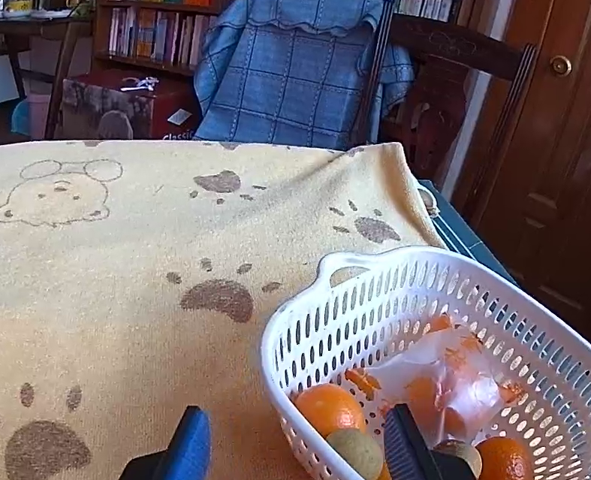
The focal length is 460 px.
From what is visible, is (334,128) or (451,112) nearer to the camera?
(451,112)

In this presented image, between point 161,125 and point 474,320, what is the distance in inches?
54.70

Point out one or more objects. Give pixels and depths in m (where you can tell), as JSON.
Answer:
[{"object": "white slotted basket", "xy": [527, 314], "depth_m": 0.236}, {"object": "blue blanket", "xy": [294, 73], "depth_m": 1.269}, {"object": "yellow paw-print towel", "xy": [1, 291], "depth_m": 0.248}, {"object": "brown-green kiwi", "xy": [354, 454]}]

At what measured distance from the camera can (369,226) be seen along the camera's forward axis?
397mm

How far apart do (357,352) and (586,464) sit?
0.455 feet

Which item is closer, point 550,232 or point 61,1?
point 550,232

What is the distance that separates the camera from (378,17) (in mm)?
1080

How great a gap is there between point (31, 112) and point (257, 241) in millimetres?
2430

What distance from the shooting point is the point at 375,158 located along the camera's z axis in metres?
0.49

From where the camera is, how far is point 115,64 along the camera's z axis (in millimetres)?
1884

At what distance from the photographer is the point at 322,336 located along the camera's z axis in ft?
0.72

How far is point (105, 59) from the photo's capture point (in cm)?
188.8

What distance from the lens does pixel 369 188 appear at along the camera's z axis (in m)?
0.45

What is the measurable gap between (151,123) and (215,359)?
4.345ft

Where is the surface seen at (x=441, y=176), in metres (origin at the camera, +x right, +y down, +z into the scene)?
(0.494, -0.222, 1.511)

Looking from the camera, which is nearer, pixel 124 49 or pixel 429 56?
pixel 429 56

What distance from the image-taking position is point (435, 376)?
209mm

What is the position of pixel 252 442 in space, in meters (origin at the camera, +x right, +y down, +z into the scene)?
(-0.021, 0.098, 0.208)
